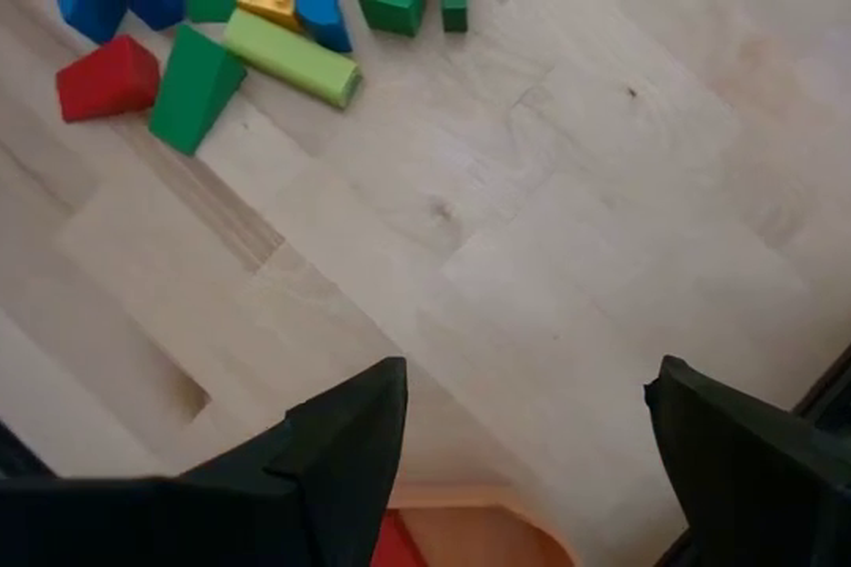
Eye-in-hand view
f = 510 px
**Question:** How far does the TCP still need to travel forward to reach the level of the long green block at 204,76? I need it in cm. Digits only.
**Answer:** 21

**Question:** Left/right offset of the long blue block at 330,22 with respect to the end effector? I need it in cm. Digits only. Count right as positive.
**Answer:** -9

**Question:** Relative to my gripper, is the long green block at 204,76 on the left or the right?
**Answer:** left

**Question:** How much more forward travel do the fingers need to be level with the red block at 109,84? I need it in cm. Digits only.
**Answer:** 20

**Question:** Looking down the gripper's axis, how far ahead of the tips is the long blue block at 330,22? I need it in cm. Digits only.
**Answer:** 21

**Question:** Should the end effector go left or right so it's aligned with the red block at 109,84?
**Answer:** left

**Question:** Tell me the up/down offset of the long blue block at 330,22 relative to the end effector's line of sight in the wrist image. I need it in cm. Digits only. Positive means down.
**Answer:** -9

